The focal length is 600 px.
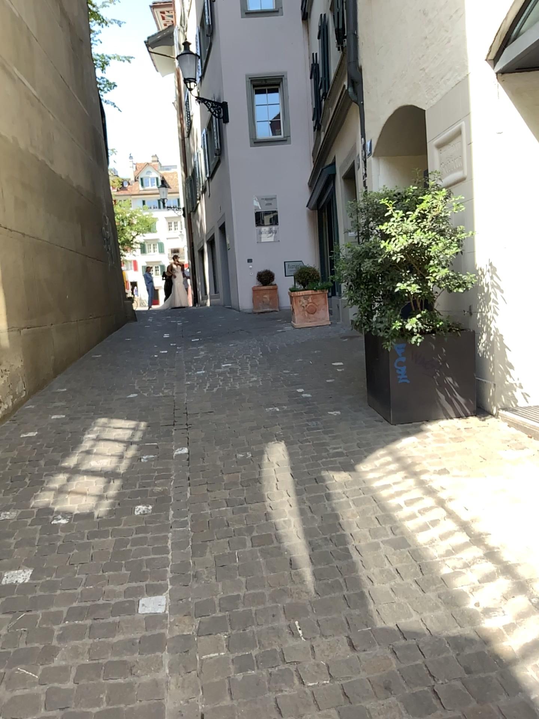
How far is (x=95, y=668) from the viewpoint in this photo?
6.57 ft

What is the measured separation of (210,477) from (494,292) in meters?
2.25

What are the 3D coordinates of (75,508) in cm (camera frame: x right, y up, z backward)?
(-102, -79, -316)

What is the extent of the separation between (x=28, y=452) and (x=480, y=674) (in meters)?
3.16

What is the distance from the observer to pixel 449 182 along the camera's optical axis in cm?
455

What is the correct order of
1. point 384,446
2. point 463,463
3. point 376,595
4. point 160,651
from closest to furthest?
point 160,651 < point 376,595 < point 463,463 < point 384,446

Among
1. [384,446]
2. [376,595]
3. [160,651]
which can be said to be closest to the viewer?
[160,651]

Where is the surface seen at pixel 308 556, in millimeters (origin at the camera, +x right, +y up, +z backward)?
(164, -852, -2584)

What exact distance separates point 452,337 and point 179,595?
2.58 meters

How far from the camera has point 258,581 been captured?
8.01 feet

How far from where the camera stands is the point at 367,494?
3.09 meters

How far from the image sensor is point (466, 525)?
268cm

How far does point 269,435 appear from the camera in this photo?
4.18 m

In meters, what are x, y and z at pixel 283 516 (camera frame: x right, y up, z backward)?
(0.06, -0.78, -2.95)

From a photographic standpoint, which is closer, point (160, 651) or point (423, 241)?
point (160, 651)

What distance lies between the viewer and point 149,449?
13.3ft

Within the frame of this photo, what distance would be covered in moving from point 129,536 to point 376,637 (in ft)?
4.28

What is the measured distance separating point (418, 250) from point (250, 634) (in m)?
2.61

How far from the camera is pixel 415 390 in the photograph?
13.5 ft

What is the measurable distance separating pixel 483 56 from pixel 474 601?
3.45 metres

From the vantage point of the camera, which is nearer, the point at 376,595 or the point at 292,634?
the point at 292,634

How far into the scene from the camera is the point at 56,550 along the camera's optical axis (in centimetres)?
274

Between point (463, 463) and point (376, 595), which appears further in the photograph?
point (463, 463)
